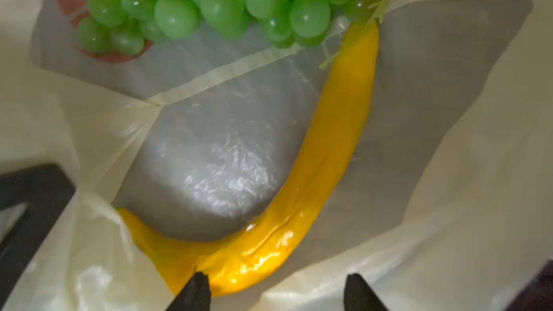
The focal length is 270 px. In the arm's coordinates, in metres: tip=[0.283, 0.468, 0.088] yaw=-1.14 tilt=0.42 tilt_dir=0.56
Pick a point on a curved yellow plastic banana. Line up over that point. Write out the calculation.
Curved yellow plastic banana: at (325, 149)
Where the gripper would land: (281, 230)
Gap right in the picture ~ 0.025 m
Gap up in the picture ~ 0.039 m
Picture right, in the arm's axes = (cos(yaw), sin(yaw)) = (cos(-1.14), sin(-1.14)) = (0.418, -0.909)
Picture up, in the arm's axes = (-sin(yaw), cos(yaw)) = (0.909, 0.418)
Move = gap right * picture right + gap up * picture up = 0.025 * (0.418, -0.909) + 0.039 * (0.909, 0.418) = (0.046, -0.006) m
Target = tip + move = (0.283, 0.468) + (0.046, -0.006) = (0.329, 0.462) m
Distance to move = sqrt(0.046**2 + (-0.006)**2) = 0.046 m
Lined up before the move (within 0.02 m)? 0.046 >= 0.02, so no
